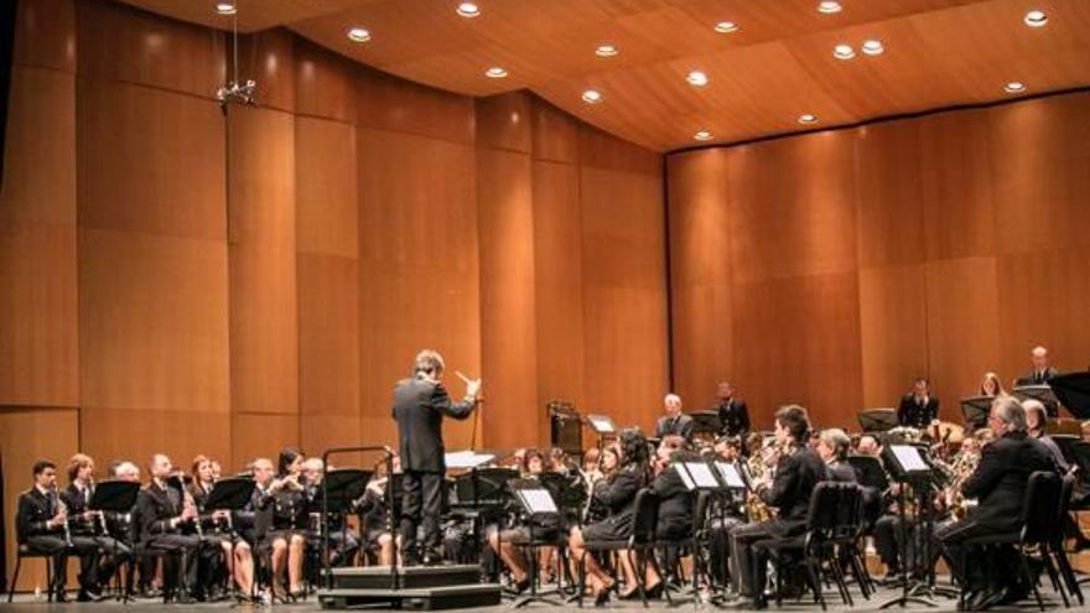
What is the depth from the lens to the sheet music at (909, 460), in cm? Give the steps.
Edge pixels: (888, 445), (930, 470)
Physical size across the line of sight ~ 33.5 cm
Apparent size = sqrt((930 - 888)**2 + (470 - 445)**2) = 49 px
Focal length ~ 1580 px
Distance from the camera = focal length * physical size / apparent size = 1580 * 33.5 / 49 = 1080.2 cm
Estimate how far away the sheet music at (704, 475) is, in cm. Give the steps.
Edge pixels: (684, 463), (719, 486)
Physical size across the line of sight ~ 31.5 cm
Apparent size = sqrt((719 - 684)**2 + (486 - 463)**2) = 42 px
Distance from the camera = focal length * physical size / apparent size = 1580 * 31.5 / 42 = 1185.0 cm
